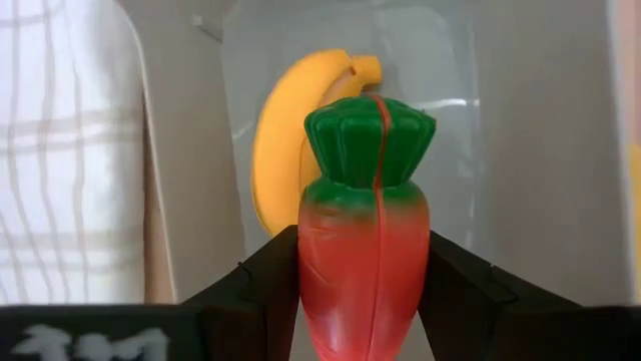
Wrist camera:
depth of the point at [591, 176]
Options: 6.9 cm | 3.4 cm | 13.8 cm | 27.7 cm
13.8 cm
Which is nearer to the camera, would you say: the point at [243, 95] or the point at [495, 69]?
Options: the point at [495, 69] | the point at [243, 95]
the point at [495, 69]
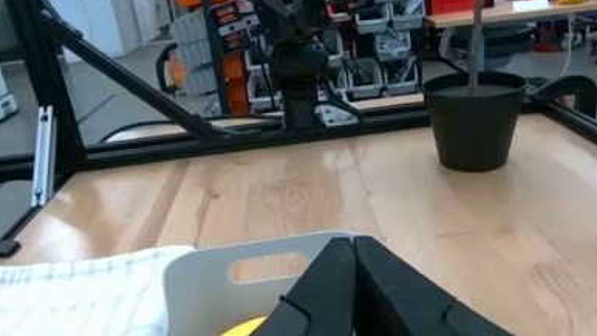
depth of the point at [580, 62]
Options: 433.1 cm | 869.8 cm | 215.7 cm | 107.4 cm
433.1 cm
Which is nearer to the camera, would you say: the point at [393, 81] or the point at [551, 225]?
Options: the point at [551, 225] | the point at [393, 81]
the point at [551, 225]
